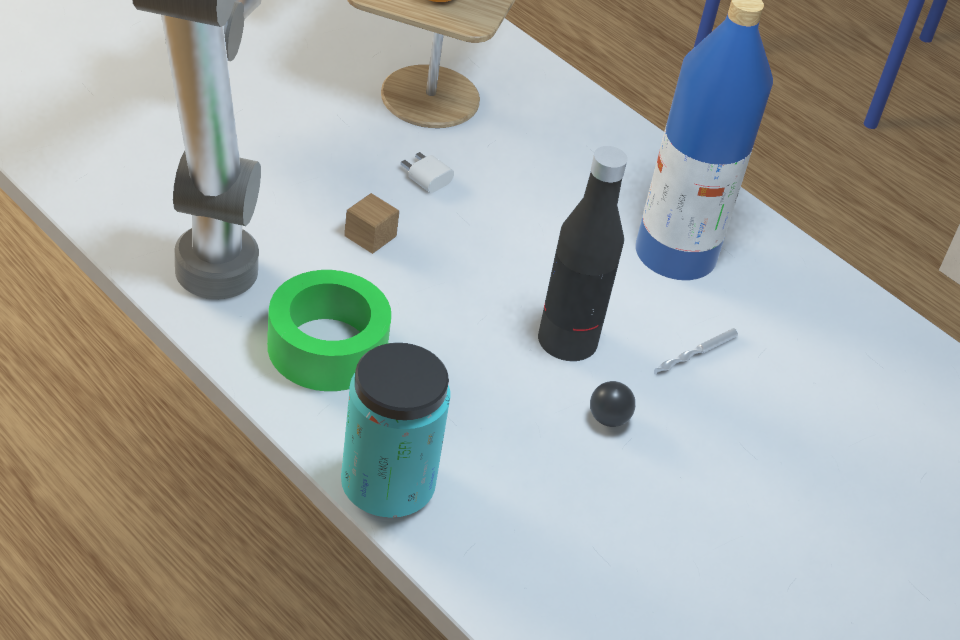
Q: the cube, width
Measure in meters.
A: 0.06
Q: Along the viewing direction, how far away is the cube? Measure in meters.
A: 1.57
Q: Work out which of the charger and the bottle near (585, 263) is closer to the camera.
A: bottle
Q: Is the bottle near (585, 263)'s width under 0.03 m? Reply YES or NO.
A: NO
Q: In the real world, how wide is the roll of tape? Measure in meters.
A: 0.11
Q: how far between the cube near (371, 223) and the charger near (429, 172)
Measure in meters.
A: 0.13
